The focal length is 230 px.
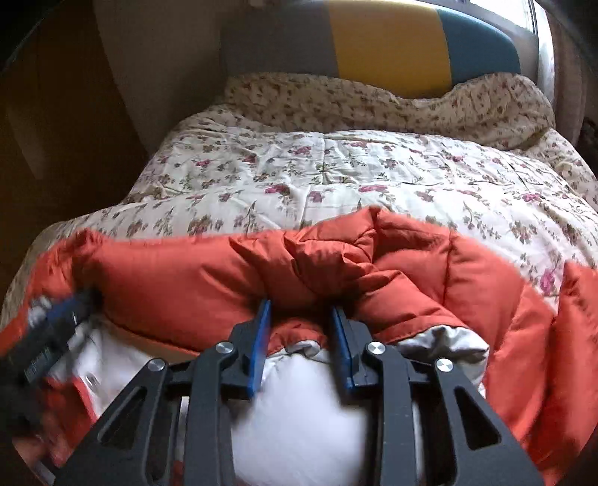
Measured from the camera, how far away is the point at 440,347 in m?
0.075

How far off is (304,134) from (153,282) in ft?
1.294

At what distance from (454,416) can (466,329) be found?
1.81 inches

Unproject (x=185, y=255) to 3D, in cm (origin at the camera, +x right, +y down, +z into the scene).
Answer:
(-6.1, 0.3, 11.5)

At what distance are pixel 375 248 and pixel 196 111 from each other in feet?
4.435

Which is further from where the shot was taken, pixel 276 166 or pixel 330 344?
pixel 276 166

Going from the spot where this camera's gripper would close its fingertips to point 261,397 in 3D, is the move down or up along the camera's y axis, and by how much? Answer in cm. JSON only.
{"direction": "down", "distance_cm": 1.8}

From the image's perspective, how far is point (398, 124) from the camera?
55.5 centimetres

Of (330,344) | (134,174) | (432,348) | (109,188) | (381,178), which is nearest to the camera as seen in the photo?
(432,348)

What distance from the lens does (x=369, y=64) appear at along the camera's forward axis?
50.5 centimetres

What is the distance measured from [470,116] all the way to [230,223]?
31.62 inches

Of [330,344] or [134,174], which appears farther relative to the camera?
[134,174]

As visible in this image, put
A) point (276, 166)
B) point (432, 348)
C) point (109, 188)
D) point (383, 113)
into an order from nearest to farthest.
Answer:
point (432, 348), point (276, 166), point (383, 113), point (109, 188)

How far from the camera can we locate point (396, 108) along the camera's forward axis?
1.687 ft

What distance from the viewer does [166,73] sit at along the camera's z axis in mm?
832

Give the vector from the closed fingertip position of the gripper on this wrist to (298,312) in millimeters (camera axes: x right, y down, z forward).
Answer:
(-1, -3, -10)

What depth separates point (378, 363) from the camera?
6.8 cm

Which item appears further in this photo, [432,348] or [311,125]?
[311,125]

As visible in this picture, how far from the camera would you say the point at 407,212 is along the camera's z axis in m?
0.167

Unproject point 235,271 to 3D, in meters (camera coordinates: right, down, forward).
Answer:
(-0.032, 0.011, 0.113)

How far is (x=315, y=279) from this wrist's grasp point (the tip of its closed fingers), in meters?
0.029

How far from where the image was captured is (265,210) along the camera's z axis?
7.70 inches

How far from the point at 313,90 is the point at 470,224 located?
62.8cm

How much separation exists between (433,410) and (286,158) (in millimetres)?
379

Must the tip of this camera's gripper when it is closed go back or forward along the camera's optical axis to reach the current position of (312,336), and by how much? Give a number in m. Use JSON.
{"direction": "back", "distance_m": 0.031}

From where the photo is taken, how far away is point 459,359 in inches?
2.77

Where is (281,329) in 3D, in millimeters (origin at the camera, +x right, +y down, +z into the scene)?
(-8, 39, 107)
